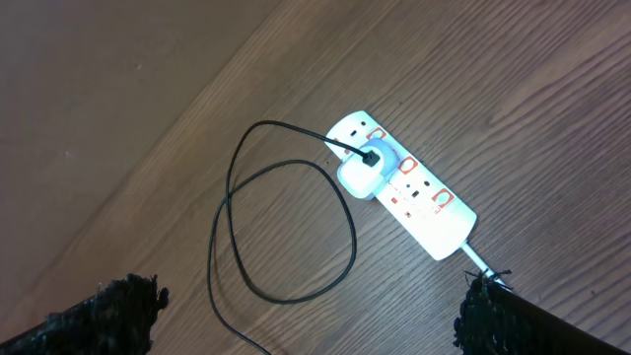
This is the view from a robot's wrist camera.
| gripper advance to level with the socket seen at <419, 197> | 245 mm. |
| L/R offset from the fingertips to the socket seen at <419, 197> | Right 118 mm. |
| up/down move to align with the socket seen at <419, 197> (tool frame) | Down 99 mm. |
